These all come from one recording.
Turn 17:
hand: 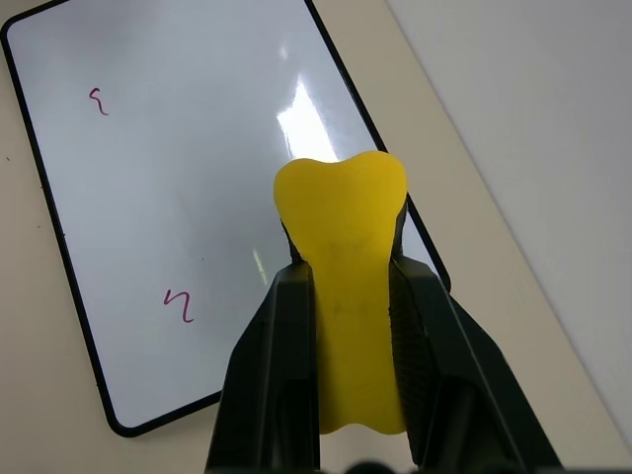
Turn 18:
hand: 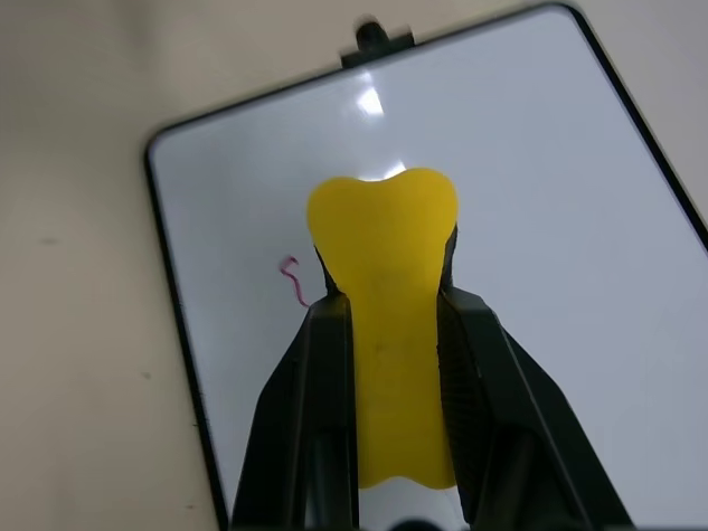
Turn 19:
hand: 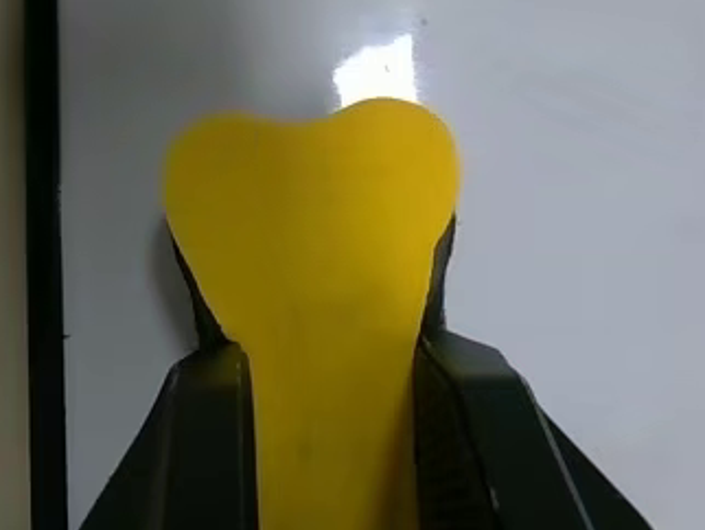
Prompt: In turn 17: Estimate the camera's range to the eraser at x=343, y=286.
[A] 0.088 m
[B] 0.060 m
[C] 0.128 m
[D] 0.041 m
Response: [A]

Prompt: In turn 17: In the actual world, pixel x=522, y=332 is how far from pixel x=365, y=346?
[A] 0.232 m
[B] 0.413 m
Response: [A]

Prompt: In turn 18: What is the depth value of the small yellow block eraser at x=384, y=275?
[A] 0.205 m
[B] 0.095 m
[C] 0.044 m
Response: [B]

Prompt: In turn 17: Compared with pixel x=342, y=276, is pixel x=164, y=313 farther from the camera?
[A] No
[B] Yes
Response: [B]

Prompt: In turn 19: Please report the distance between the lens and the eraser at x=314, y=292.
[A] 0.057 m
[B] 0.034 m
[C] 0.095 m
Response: [C]

